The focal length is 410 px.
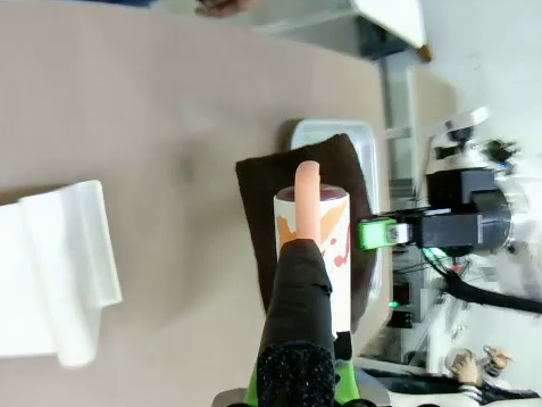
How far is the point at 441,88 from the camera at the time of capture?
2.463 metres

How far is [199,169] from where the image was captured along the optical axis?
439 mm

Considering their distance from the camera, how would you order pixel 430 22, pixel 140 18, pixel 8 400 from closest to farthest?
pixel 8 400, pixel 140 18, pixel 430 22

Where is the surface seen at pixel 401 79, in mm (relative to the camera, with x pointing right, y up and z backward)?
(1112, 1074, -3309)

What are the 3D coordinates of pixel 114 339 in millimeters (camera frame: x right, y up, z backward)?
(-143, -122, -343)

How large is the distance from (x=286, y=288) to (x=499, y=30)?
374.5 centimetres

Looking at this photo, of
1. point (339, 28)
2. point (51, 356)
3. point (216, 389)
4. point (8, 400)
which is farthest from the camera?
point (339, 28)

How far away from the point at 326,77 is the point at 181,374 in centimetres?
52.6

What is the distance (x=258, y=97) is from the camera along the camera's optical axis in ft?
1.730

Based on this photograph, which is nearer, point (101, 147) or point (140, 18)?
point (101, 147)

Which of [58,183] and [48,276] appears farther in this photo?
[58,183]

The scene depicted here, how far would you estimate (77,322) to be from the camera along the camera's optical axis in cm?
22.3

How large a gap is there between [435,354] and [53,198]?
2.328m

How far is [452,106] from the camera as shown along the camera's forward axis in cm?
280.4

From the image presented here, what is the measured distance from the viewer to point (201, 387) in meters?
0.434

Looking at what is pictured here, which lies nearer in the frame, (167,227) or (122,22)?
(122,22)

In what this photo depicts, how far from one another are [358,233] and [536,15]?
357.9 cm

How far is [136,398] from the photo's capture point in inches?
14.09

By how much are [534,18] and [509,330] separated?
271.2 centimetres

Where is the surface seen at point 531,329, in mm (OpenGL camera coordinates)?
(2295, -1065, -3002)

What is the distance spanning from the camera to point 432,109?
7.131 ft

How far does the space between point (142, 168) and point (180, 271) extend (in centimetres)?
11.3

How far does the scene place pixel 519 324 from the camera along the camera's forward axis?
10.064ft
